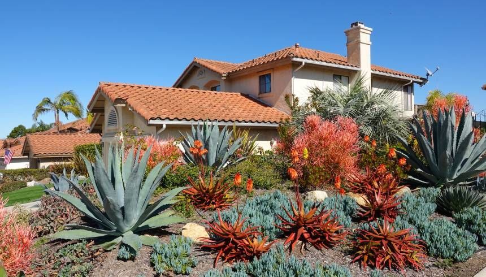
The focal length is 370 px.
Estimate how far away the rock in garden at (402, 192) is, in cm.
835.9
